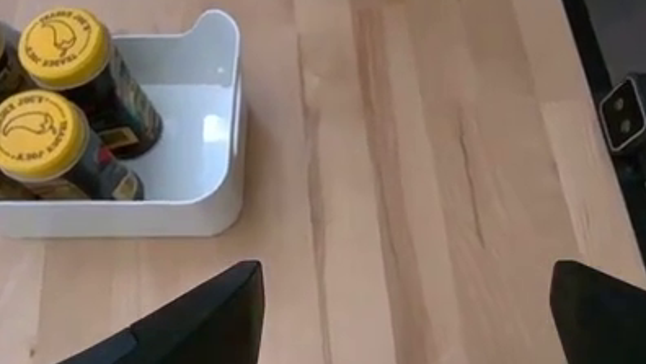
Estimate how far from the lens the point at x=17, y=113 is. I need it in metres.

0.291 m.

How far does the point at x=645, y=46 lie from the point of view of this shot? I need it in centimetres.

140.5 cm.

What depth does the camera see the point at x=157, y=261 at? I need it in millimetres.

373 mm.

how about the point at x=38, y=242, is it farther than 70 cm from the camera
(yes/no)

No.

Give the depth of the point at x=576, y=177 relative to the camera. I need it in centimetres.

38.6 cm.

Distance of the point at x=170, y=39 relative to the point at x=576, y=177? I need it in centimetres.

31.3 cm.

